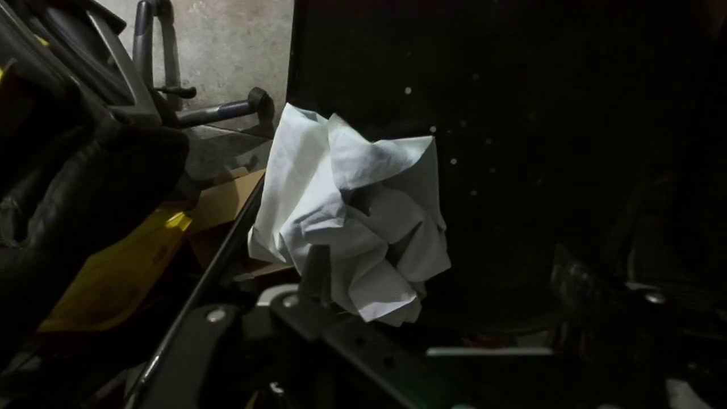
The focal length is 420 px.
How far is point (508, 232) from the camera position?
0.46 meters

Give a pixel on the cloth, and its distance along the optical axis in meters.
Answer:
(363, 211), 0.383 meters

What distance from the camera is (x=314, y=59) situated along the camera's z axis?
0.44 m

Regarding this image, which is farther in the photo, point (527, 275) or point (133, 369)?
point (133, 369)

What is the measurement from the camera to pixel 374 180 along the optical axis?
1.106 feet

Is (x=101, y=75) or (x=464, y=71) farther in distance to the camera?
(x=101, y=75)

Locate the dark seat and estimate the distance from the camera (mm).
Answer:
[511, 85], 409 mm

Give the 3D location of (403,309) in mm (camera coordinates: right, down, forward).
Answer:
(40, 110, 446)

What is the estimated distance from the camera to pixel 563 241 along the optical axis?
1.465 feet

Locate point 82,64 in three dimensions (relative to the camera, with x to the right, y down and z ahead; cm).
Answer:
(-55.6, -28.0, 81.7)

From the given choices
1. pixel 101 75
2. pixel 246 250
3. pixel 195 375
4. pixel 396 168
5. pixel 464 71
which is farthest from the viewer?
pixel 101 75

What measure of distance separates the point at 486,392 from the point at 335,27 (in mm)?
417

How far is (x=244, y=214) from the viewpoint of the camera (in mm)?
469

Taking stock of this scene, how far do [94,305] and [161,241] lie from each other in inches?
10.01

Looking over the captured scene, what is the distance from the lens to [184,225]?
134.9cm

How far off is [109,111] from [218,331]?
77.8cm

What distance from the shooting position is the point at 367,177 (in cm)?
33.4

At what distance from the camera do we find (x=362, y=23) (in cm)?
42.0

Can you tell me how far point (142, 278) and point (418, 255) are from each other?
1034 mm
